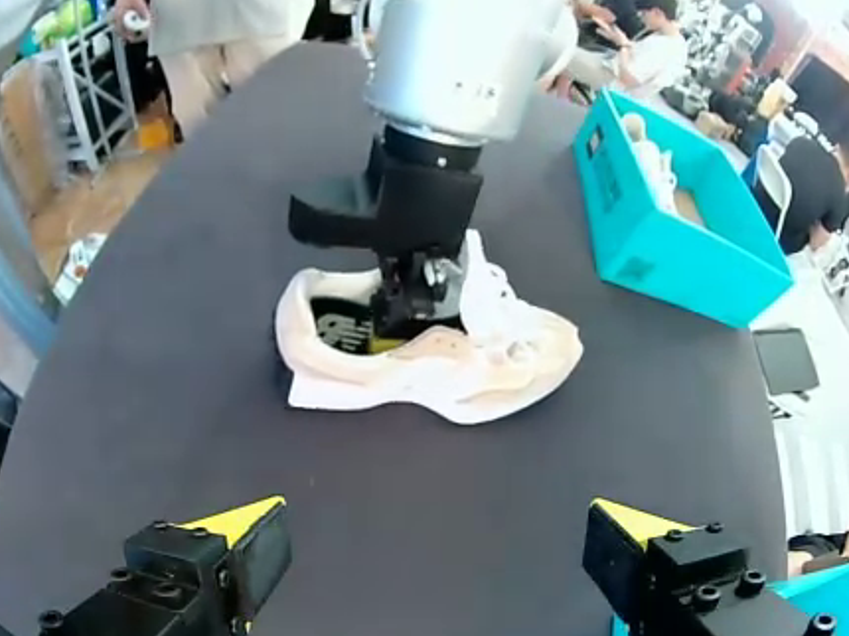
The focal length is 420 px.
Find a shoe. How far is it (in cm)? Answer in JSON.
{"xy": [474, 374], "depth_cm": 34.2}
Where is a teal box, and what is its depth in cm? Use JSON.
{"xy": [723, 269], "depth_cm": 46.2}
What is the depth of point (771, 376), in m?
1.163
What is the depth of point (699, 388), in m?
0.481
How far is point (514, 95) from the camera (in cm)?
19.0
